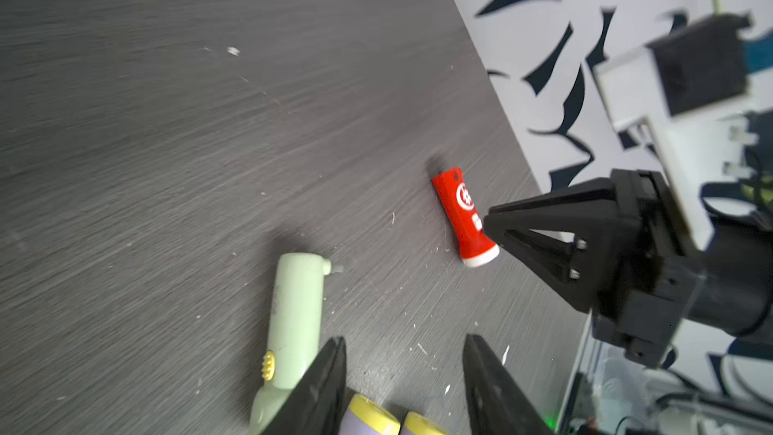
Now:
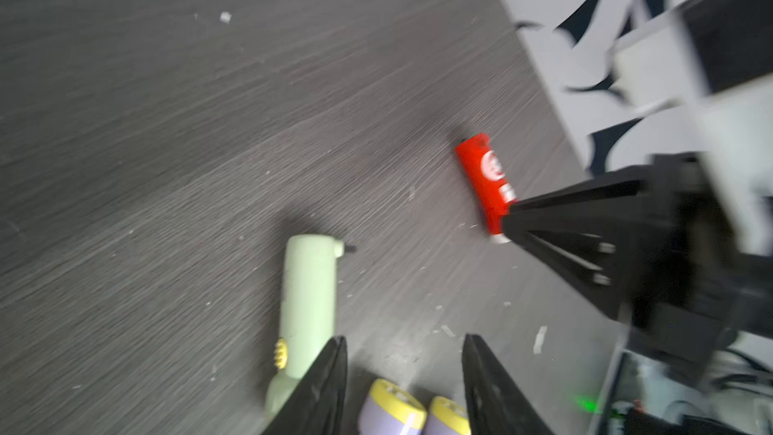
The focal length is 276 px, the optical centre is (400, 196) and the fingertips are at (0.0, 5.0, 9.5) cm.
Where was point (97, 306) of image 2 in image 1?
[90, 316]
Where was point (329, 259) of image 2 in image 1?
[318, 276]
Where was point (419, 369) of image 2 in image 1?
[394, 385]
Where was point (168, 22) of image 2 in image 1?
[181, 52]
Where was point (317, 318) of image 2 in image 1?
[305, 332]
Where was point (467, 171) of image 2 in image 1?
[442, 200]
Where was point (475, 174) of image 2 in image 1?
[450, 203]
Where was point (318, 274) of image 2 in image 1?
[307, 290]
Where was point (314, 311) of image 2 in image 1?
[302, 324]
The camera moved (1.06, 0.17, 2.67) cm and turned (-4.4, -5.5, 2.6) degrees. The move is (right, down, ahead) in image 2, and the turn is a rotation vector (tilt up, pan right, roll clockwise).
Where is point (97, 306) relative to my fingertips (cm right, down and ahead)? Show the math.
Same point in image 1: (90, 316)
Lens distortion: small
With the camera's turn undone = (90, 316) rotated by (4.4, 5.5, -2.6) degrees = (156, 294)
Disparity in x = 156 - 97 = 59 px
Pixels from centre = 156 - 400 = -244 px
Depth = (focal length × move right - pixels from centre × move ahead) / disparity = (276 × 1.06 - (-244) × 2.67) / 59 = (292.56 - (-651.48)) / 59 = 944.04 / 59 = 16.0 cm
Right of the camera ≈ -17.7 cm
Down from the camera ≈ 6.0 cm
From the fingertips = (right, down, depth) - fingertips = (-17.7, 6.0, 16.0) - (0.0, 5.0, 9.5) = (-17.7, 1.0, 6.5) cm
If I closed now, would that point be between the fingertips? no
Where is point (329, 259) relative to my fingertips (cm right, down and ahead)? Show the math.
Same point in image 1: (318, 276)
Lens distortion: small
With the camera's turn undone = (318, 276) rotated by (4.4, 5.5, -2.6) degrees = (350, 255)
Disparity in x = 350 - 329 = 21 px
Pixels from centre = 350 - 400 = -50 px
Depth = (focal length × move right - pixels from centre × move ahead) / disparity = (276 × 1.06 - (-50) × 2.67) / 21 = (292.56 - (-133.5)) / 21 = 426.06 / 21 = 20.3 cm
Right of the camera ≈ -5.3 cm
Down from the camera ≈ 4.4 cm
From the fingertips = (right, down, depth) - fingertips = (-5.3, 4.4, 20.3) - (0.0, 5.0, 9.5) = (-5.3, -0.6, 10.8) cm
If I closed now, would that point be between the fingertips? no
